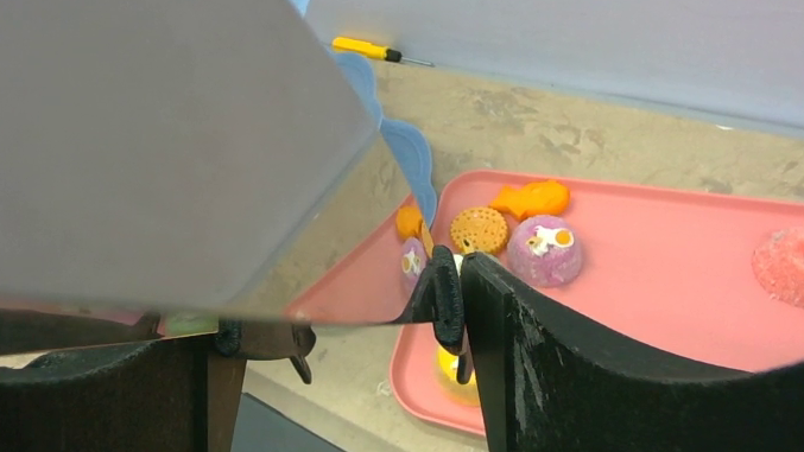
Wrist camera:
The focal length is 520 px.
[request] Someone sharing the camera's viewpoint is told to glance toward the purple cake @ (544, 250). With 12 o'clock straight ahead, should they glance nearer 3 o'clock or 9 o'clock?
[reply] 3 o'clock
[request] Which way should the pink-red cake @ (801, 266) slide to reach the farther side edge of the photo, right or left?
[reply] left
[request] Suppose a pointer is wrongly resting on the pink-red cake @ (801, 266) instead of the biscuit. To fix it, should it slide left or right in the picture?
[reply] left
